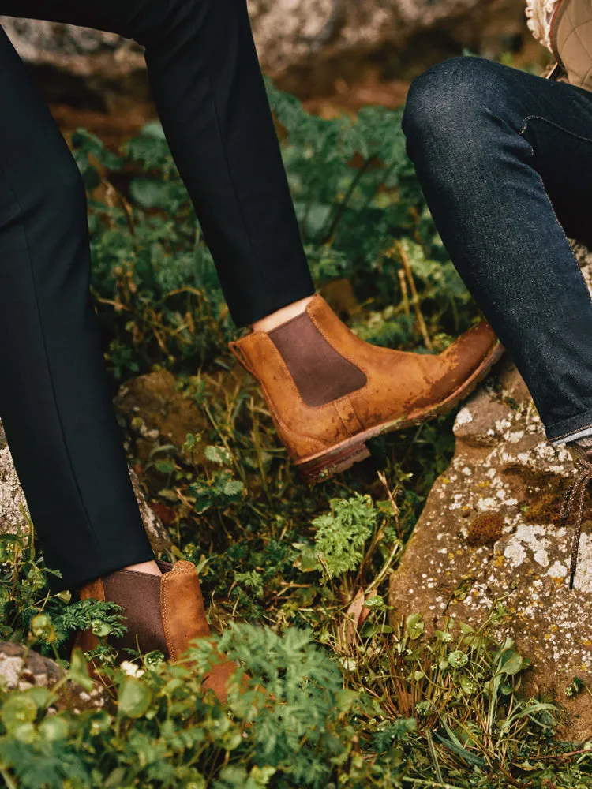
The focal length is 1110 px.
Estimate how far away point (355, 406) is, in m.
1.266
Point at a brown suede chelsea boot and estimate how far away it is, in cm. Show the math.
Location: (354, 386)
Endpoints: (264, 390), (486, 374)
Size in pixels = sqrt((486 - 264)^2 + (390 - 374)^2) = 223 px
True size: about 25.5 cm
Distance = focal length * true size / size in pixels = 1110 * 25.5 / 223 = 126.9 cm
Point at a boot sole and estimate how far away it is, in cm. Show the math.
Location: (358, 441)
Endpoints: (303, 477), (502, 353)
Size in pixels = sqrt((502 - 303)^2 + (477 - 353)^2) = 234 px
True size: about 27.0 cm
Distance = focal length * true size / size in pixels = 1110 * 27.0 / 234 = 128.1 cm
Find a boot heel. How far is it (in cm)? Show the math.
Location: (332, 462)
Endpoints: (301, 475), (367, 447)
Size in pixels = sqrt((367 - 301)^2 + (475 - 447)^2) = 72 px
True size: about 8.2 cm
Distance = focal length * true size / size in pixels = 1110 * 8.2 / 72 = 126.4 cm
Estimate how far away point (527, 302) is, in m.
1.152
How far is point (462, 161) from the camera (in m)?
1.173
